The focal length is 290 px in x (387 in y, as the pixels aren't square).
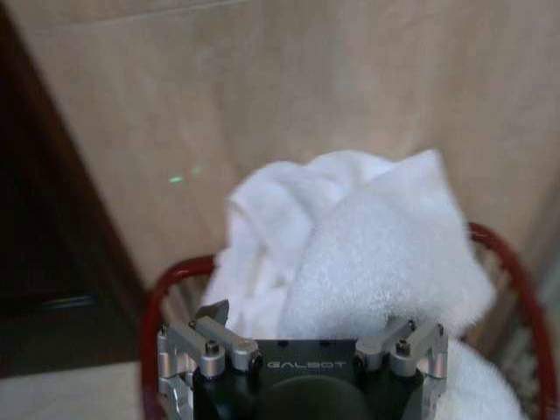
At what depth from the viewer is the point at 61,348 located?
0.676 m

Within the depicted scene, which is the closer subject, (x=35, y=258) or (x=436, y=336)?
(x=436, y=336)

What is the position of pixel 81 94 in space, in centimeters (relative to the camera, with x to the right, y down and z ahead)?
(-19.1, -8.7, 27.2)

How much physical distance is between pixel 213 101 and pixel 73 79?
12.8cm

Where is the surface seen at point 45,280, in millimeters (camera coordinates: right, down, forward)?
(-470, 97, 565)

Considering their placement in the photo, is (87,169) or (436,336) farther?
(87,169)

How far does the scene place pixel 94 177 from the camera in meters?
0.307

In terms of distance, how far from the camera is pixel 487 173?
324 millimetres

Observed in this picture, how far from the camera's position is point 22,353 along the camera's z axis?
0.683 meters

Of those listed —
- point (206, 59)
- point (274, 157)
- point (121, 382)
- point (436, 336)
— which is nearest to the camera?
point (436, 336)

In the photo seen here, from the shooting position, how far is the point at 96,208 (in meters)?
0.319

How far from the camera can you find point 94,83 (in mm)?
268

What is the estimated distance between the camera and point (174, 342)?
15.2 cm

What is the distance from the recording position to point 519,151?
309mm

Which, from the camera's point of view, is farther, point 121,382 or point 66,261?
point 121,382

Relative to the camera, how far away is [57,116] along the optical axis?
266 mm

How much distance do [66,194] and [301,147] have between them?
252mm

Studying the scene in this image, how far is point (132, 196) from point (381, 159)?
0.289 m

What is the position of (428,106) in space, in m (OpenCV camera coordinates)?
(0.148, -0.082, 0.284)

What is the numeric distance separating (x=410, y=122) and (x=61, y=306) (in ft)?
2.346

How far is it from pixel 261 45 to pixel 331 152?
0.364 feet

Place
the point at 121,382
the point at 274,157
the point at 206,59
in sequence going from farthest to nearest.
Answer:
the point at 121,382
the point at 274,157
the point at 206,59

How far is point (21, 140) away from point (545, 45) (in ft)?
1.605
